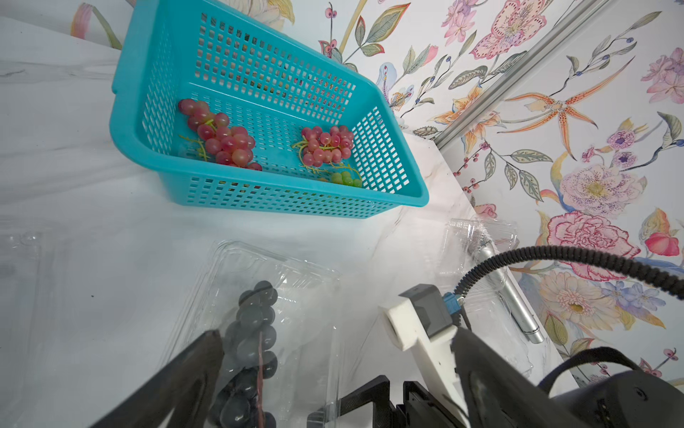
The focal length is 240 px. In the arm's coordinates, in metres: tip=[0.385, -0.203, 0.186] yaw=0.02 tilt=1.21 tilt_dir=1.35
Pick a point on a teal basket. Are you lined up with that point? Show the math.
Teal basket: pixel (198, 51)
Going straight down, the gripper lands at: (246, 378)
Gap right in the image ≈ -0.147 m
Gap up in the image ≈ 0.335 m
Image right, in the arm's axes = (cos(yaw), sin(yaw)) = (cos(0.02), sin(0.02)) = (1.000, 0.020)
Image up, in the arm's axes = (-sin(yaw), cos(yaw)) = (-0.020, 1.000)
Move = gap right × image right + gap up × image up = -0.147 × (1.000, 0.020) + 0.335 × (-0.020, 1.000) = (-0.154, 0.332) m
Target = tip + move = (0.385, -0.203) + (-0.154, 0.332) = (0.231, 0.129) m
Length of the move = √((-0.154)² + 0.332²) = 0.366 m
Lined up (within 0.02 m)? 0.366 ≥ 0.02, so no
